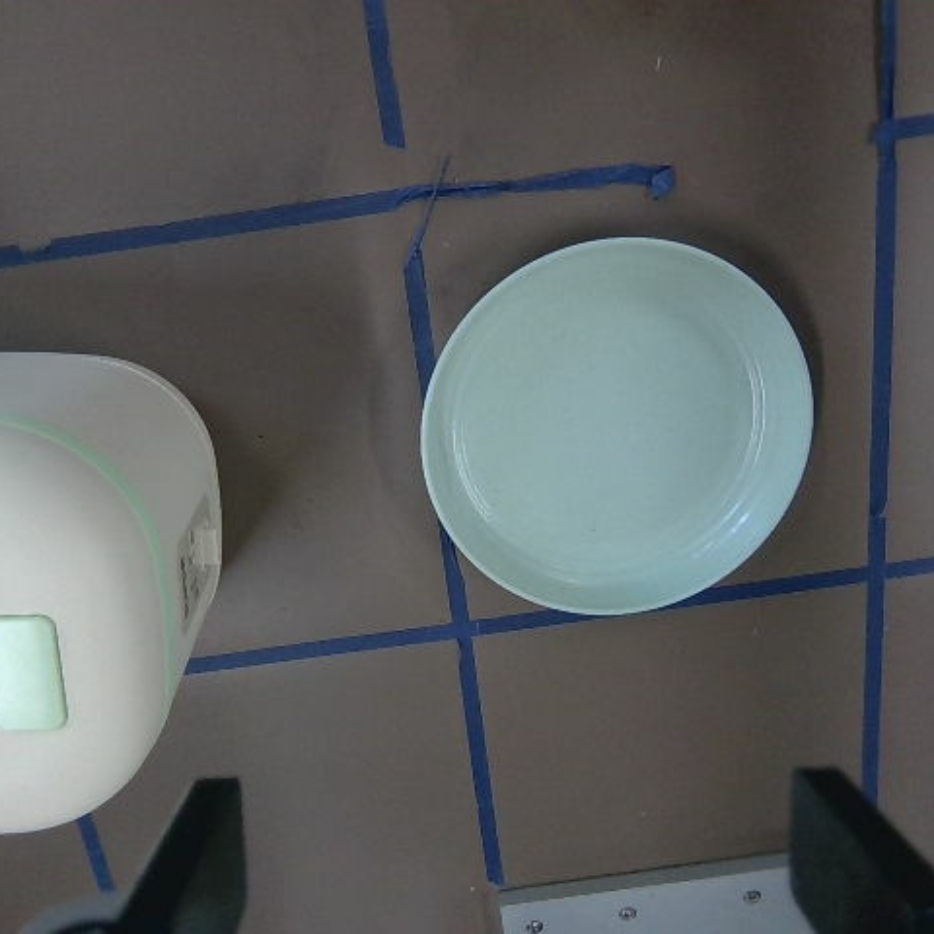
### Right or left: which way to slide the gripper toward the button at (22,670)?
The button at (22,670) lies to the gripper's left.

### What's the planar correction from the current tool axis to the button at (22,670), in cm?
Aligning the claw with the button at (22,670) in the gripper's own frame takes 15.7 centimeters to the left and 2.5 centimeters down.

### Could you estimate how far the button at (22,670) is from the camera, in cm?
The photo places the button at (22,670) at a depth of 30.8 centimeters.

